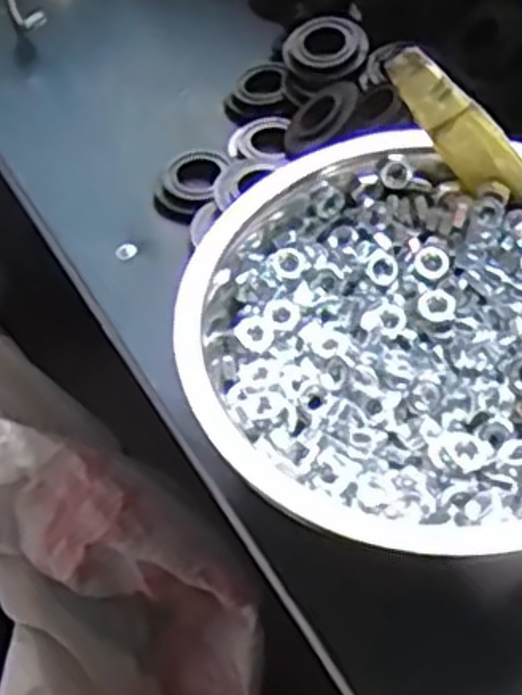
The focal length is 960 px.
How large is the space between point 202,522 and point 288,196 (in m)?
0.235

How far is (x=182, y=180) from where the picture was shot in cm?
49.4

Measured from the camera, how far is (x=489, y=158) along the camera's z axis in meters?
0.377

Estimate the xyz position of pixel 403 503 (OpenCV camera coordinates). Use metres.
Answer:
(0.047, 0.051, 0.312)

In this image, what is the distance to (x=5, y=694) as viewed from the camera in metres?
0.575

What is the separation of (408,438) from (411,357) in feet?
0.124

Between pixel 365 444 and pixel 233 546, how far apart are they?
24.2cm

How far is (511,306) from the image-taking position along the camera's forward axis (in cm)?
36.1

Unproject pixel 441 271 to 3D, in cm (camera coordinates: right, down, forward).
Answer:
(7.3, -3.1, 38.0)

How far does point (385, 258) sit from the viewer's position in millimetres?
384

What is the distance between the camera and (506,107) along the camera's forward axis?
0.449 meters

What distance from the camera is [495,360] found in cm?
34.9

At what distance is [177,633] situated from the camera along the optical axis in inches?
25.20

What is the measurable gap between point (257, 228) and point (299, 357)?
0.198 ft

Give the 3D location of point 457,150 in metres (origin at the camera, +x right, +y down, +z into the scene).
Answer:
(0.080, -0.080, 0.380)

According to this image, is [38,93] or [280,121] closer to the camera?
[280,121]

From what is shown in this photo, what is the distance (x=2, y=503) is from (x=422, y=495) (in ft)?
1.085

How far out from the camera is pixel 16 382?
2.167 ft

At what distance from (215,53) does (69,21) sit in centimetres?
9.6

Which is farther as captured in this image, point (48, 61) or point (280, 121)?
point (48, 61)
